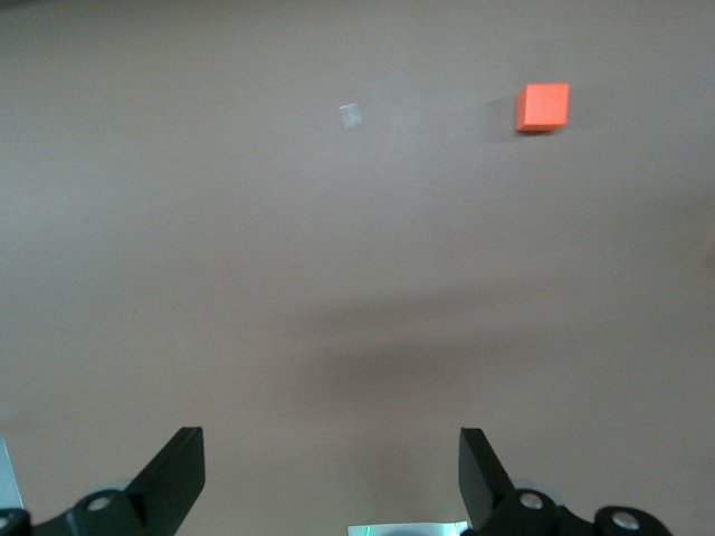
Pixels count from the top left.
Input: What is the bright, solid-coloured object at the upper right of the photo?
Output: An orange-red cube
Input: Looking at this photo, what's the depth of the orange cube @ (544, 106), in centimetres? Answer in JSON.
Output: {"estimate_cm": 52.8}
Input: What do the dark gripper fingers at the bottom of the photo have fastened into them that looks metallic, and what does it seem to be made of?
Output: Screws or bolts, seemingly metal
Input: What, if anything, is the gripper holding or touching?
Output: The gripper does not appear to be holding or touching anything.
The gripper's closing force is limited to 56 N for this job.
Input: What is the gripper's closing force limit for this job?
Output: 56 N
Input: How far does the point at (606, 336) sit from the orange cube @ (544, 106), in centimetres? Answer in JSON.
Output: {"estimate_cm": 33.1}
